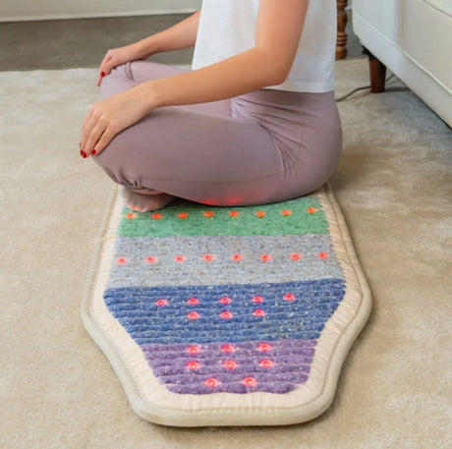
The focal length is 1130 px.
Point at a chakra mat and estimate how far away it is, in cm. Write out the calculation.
Location: (227, 308)
Endpoints: (82, 314), (368, 305)
Apparent span = sqrt((368 - 82)^2 + (314 - 305)^2) = 286 px
True span ≈ 53.0 cm
Distance from the camera = focal length * true span / apparent span = 1130 * 53.0 / 286 = 209.4 cm
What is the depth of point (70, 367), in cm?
197.9
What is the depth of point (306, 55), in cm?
236.8
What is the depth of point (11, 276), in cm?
225.3
